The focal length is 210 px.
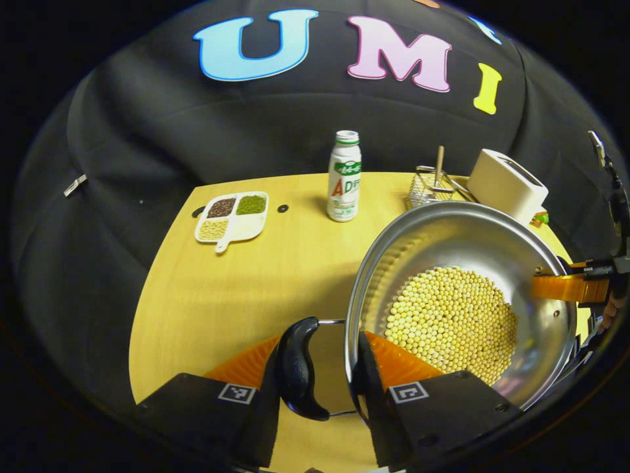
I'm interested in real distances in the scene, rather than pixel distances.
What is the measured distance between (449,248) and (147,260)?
2.860 ft

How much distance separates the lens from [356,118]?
539 mm

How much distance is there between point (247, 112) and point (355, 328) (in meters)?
0.612

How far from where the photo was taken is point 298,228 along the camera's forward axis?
42.8cm

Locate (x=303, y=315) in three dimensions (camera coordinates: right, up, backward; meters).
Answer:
(-0.018, -0.132, -0.293)

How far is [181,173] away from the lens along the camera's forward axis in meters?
0.535

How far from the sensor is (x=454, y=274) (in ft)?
0.662

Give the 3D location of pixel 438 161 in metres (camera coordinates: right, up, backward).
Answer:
(0.288, 0.200, -0.403)

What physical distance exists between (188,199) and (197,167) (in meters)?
0.117

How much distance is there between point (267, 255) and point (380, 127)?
1.836ft

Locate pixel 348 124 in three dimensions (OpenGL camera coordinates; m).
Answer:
(0.101, 0.388, -0.552)

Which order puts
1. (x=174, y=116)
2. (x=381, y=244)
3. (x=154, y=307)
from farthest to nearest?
1. (x=174, y=116)
2. (x=154, y=307)
3. (x=381, y=244)

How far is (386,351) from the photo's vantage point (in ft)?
0.326

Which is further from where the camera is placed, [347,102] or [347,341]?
[347,102]

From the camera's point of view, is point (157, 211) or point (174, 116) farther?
point (157, 211)

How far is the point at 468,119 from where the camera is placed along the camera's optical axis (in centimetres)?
50.8

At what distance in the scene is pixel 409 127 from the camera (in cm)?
56.2

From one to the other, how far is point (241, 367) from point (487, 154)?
69.0 cm

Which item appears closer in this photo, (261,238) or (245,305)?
(245,305)

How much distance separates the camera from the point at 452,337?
0.151m

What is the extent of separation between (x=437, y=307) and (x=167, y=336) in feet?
1.299

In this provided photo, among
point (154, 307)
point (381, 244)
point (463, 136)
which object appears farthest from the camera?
point (463, 136)

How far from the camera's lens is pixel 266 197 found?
1.554 ft
